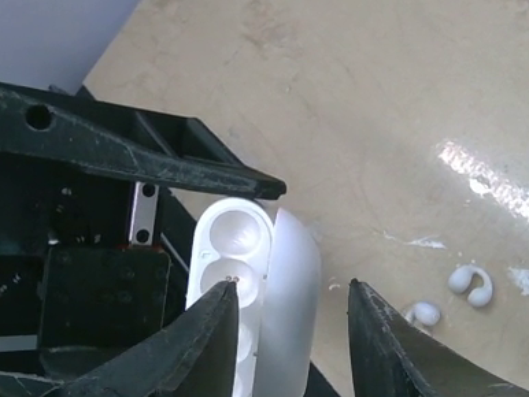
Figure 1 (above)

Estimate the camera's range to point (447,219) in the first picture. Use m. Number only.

0.358

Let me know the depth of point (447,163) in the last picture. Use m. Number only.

0.372

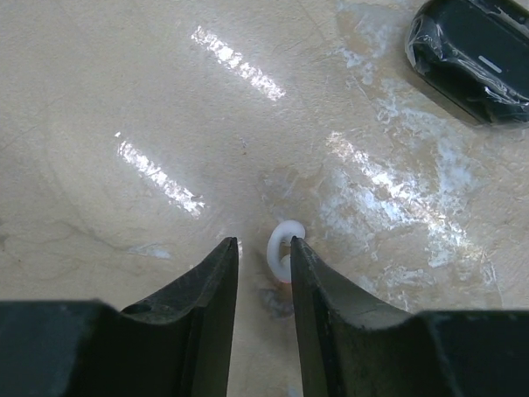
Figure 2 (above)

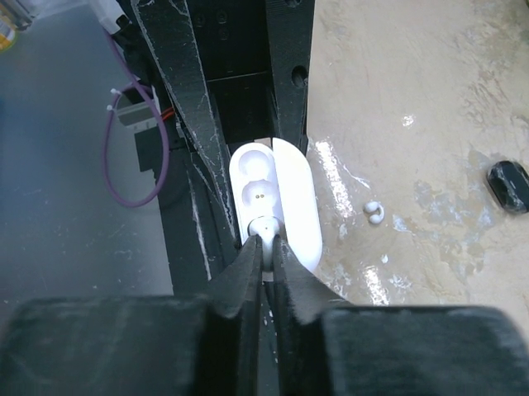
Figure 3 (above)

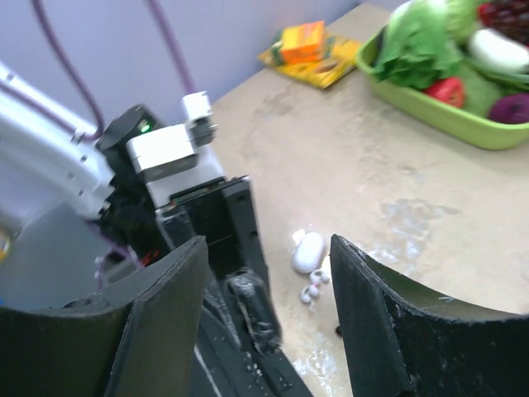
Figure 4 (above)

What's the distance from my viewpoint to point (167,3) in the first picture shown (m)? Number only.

0.631

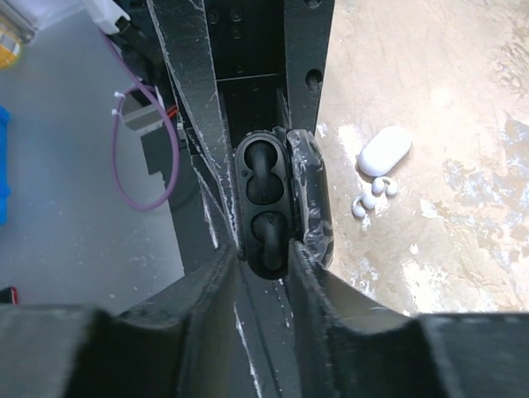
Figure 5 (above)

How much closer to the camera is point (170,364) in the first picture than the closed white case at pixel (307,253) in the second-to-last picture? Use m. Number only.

0.410

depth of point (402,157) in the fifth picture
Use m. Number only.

0.396

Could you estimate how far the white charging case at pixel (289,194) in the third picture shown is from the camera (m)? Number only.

0.136

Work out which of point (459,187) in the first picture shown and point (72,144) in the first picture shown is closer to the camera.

point (72,144) in the first picture shown

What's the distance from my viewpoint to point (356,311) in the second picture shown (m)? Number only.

0.070

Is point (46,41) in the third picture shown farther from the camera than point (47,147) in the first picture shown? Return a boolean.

true

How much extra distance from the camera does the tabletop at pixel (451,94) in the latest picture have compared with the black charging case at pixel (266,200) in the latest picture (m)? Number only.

0.265

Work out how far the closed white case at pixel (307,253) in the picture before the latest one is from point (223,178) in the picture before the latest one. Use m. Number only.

0.262

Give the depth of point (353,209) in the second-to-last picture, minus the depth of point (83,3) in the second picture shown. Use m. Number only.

0.371

